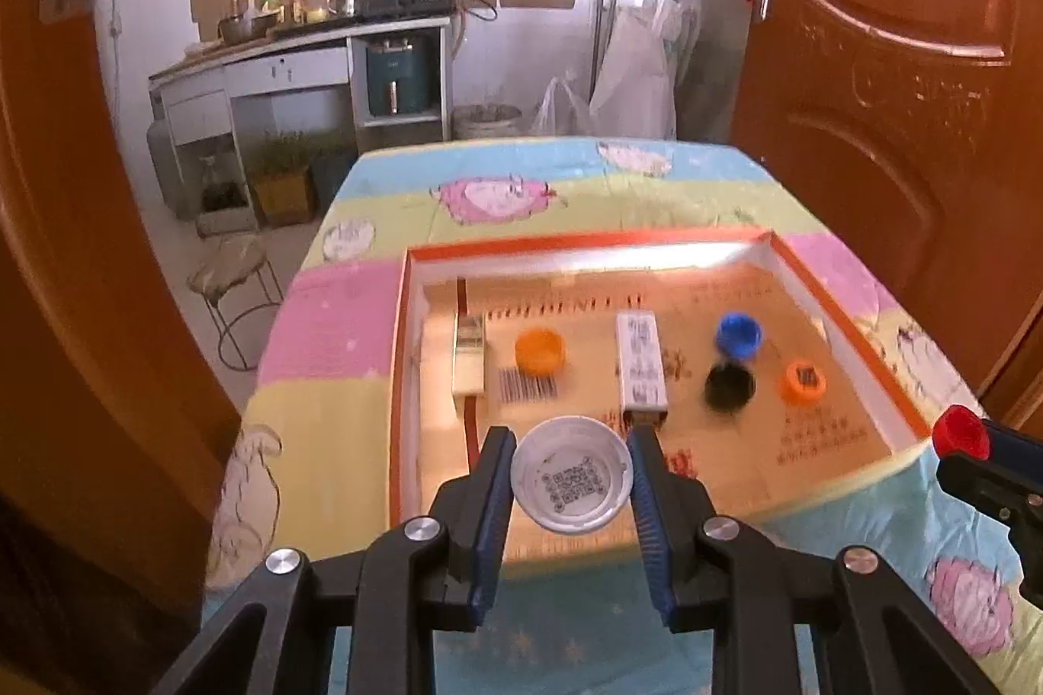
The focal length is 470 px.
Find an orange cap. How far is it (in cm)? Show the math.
Pixel: (540, 352)
Edges: (514, 352), (566, 352)
Size in pixels = 566 - 514 = 52 px
Physical size: about 3.0 cm
Distance = focal length * physical size / size in pixels = 470 * 3.0 / 52 = 27.1 cm
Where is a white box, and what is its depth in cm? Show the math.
Pixel: (640, 367)
Edges: (617, 370), (663, 366)
Size in pixels = sqrt((663 - 617)^2 + (370 - 366)^2) = 46 px
Physical size: about 2.7 cm
Distance = focal length * physical size / size in pixels = 470 * 2.7 / 46 = 27.6 cm
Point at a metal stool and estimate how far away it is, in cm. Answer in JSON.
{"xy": [227, 266], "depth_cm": 95.6}
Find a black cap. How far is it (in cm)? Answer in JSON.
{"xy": [731, 389], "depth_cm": 25.9}
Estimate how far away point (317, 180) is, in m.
1.572
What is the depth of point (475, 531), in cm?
7.6
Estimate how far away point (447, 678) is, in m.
0.145
